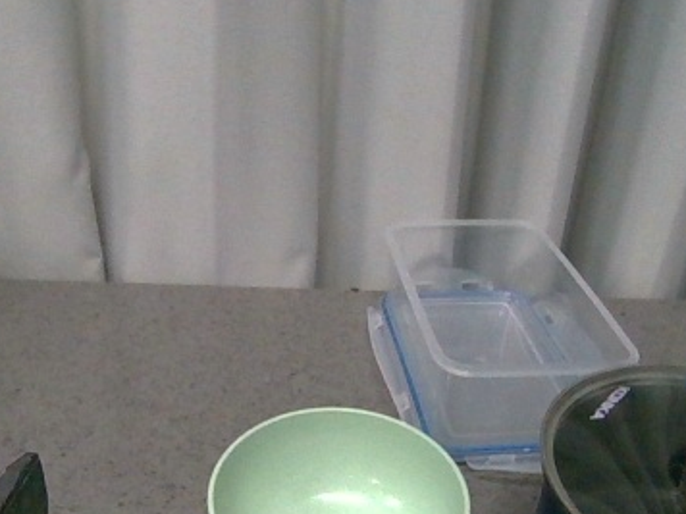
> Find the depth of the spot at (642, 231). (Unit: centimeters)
69.7 centimeters
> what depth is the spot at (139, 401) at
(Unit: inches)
21.5 inches
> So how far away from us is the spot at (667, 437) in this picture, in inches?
16.6 inches
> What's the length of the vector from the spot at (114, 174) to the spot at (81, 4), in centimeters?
13.9 centimeters
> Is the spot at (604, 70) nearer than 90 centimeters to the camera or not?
yes
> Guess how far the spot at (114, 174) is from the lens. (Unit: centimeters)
65.2 centimeters
